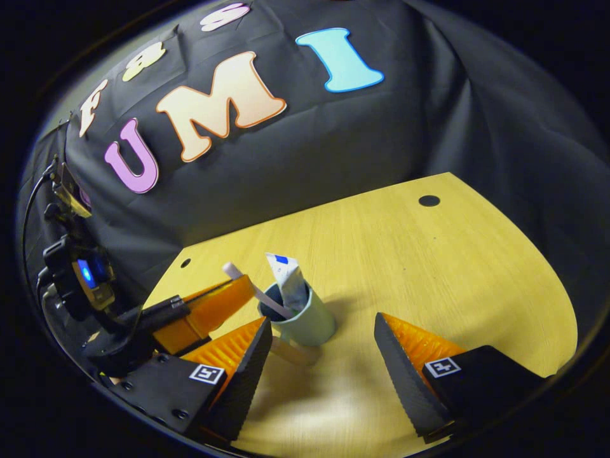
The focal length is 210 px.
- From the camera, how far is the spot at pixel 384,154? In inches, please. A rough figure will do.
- about 20 inches
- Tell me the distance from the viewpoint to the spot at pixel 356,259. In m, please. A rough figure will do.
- about 0.34 meters
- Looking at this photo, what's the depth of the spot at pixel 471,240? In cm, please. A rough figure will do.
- about 25 centimeters
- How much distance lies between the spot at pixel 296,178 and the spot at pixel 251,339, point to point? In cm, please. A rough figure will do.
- about 53 centimeters
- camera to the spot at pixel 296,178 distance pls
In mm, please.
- about 580 millimeters
